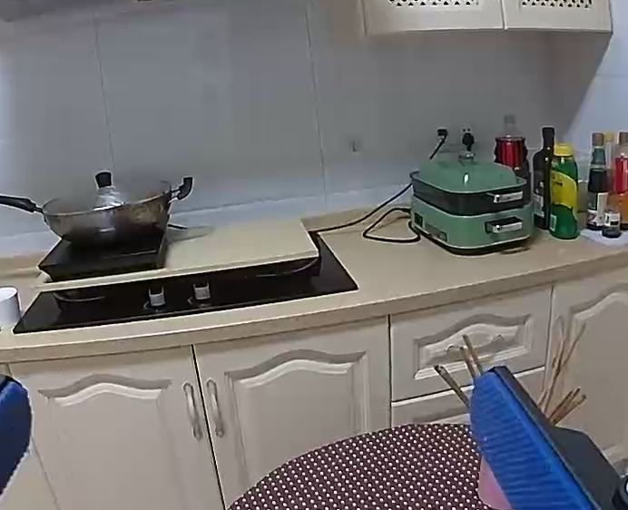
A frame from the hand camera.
1. What's the distance to point column 508, row 248 from the camera position? Give it in metres. Answer in JSON.
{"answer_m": 1.32}
2. I'd like the distance from the camera to point column 306, row 64. Give it in metres. Answer in JSON.
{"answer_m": 1.52}
3. Work out how far point column 38, row 148 is from the camera's viewpoint. Give it in metres. Answer in JSON.
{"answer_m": 1.45}
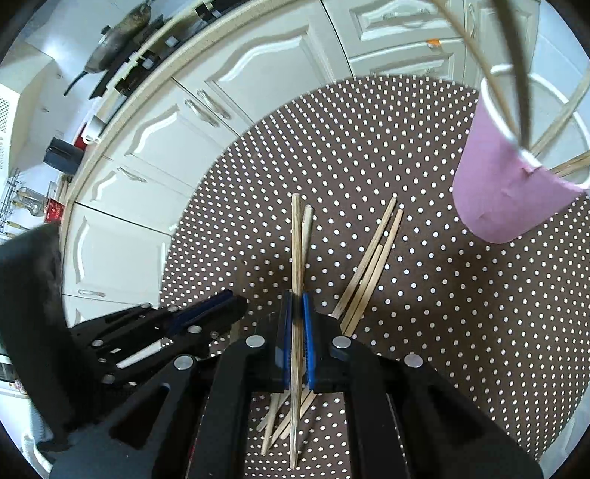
4. What's the distance to point column 476, row 246 from the camera position? Give it in metres. Answer in JSON.
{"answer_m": 0.14}
5. I'd like the distance from the camera to point column 397, row 245. Give it in metres. Answer in JSON.
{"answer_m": 0.17}
6. Work out how far the worktop at column 426, row 295 is from the camera's viewpoint. Give it in metres. Answer in JSON.
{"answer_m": 0.15}
